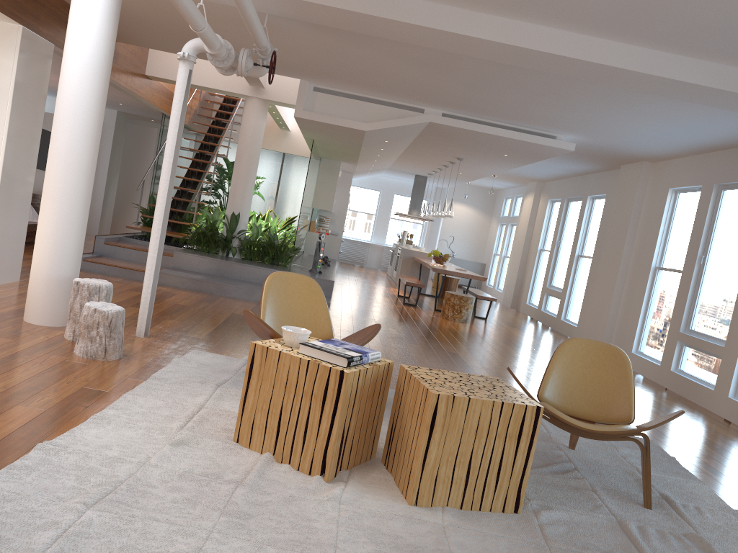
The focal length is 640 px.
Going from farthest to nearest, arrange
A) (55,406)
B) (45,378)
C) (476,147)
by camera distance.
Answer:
1. (476,147)
2. (45,378)
3. (55,406)

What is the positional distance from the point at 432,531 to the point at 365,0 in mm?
3538

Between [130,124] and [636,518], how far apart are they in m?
12.4

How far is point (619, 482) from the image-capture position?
12.0 feet

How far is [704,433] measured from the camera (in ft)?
17.4

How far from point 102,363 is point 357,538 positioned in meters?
2.33

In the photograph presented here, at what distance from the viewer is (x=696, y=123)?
607 centimetres

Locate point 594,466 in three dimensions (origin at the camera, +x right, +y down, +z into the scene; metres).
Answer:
(1.36, 1.15, 3.86)

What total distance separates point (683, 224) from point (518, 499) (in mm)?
5969

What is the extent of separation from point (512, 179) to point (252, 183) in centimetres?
687

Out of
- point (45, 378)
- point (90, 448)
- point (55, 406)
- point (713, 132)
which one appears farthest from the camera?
point (713, 132)

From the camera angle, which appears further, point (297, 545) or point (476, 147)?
point (476, 147)

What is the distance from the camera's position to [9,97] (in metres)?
5.47

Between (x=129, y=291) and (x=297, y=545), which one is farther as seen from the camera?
(x=129, y=291)

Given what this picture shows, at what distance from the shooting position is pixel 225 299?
7.48m

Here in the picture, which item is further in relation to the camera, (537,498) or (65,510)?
(537,498)

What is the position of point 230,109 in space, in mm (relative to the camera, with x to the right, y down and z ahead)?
(-2553, -3087, 11824)

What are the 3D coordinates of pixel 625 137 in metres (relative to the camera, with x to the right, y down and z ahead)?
(2.93, -1.59, 7.29)

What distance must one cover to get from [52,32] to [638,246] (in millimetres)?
7279

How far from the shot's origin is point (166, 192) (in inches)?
189

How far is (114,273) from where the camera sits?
761 centimetres

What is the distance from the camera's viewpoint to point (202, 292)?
7642mm

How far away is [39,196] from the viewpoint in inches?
460
